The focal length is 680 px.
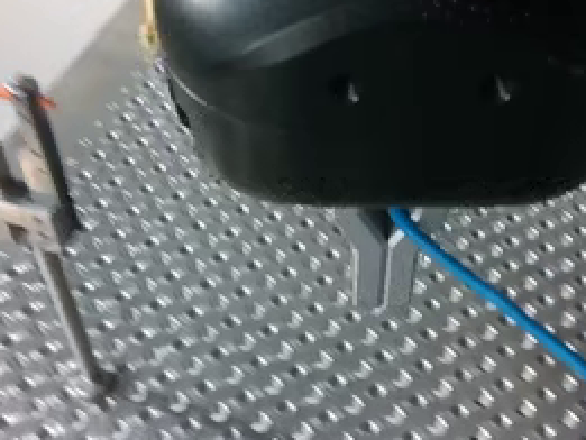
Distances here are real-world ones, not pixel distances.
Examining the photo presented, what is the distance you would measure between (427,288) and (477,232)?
5.8 cm

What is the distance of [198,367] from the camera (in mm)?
340

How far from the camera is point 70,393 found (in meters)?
0.33

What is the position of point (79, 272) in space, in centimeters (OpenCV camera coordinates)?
(-11.7, 2.9, 38.1)

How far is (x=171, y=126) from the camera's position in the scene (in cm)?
47.1

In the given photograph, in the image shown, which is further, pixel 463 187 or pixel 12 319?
pixel 12 319

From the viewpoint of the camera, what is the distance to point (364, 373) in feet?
1.11

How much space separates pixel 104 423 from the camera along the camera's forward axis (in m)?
0.32

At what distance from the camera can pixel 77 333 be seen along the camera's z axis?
0.973 ft

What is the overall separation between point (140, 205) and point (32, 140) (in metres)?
0.20

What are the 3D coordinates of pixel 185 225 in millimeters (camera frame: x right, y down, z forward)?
(-63, 3, 406)

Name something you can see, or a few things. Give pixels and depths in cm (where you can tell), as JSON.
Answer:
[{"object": "blue cable", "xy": [566, 360]}, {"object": "clip post", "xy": [16, 203], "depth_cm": 23.5}]

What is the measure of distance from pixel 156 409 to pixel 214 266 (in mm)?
91

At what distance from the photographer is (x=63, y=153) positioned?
44.9cm

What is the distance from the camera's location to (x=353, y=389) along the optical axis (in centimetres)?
32.9

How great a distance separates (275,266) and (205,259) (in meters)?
0.04

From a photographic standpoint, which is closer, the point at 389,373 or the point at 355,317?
the point at 389,373
